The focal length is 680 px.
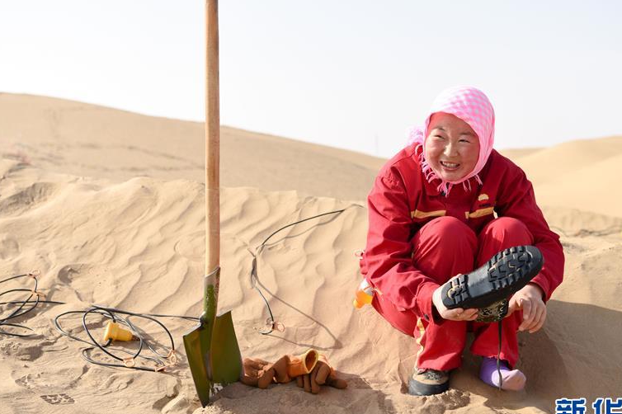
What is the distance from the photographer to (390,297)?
2817mm

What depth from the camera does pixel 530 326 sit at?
2.65 m

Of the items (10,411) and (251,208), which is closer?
(10,411)

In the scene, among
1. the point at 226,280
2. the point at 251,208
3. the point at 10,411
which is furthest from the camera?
the point at 251,208

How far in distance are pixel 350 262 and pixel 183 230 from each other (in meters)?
1.22

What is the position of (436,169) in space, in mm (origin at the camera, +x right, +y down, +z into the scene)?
(539, -161, 2898)

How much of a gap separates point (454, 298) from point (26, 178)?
4.41m

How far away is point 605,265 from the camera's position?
4.07m

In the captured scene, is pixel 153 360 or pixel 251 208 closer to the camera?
pixel 153 360

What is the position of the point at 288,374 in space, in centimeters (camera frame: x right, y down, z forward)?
(-10, 76, 303)

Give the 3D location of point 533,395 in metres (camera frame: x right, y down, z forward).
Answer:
(0.98, 0.83, 2.97)

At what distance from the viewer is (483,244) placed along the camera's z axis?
2862 millimetres

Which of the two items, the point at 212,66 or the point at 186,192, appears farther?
the point at 186,192

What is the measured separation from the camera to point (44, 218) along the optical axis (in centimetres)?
495

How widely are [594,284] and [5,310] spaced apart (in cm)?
339

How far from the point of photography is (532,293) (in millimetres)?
2687

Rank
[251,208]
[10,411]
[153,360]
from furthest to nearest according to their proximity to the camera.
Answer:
1. [251,208]
2. [153,360]
3. [10,411]

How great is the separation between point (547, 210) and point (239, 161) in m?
5.29

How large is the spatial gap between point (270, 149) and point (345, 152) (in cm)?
857

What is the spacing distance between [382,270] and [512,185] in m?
0.74

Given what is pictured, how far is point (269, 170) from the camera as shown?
1152 cm

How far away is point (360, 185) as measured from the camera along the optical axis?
1237 centimetres

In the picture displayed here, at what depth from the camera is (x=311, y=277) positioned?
3984mm
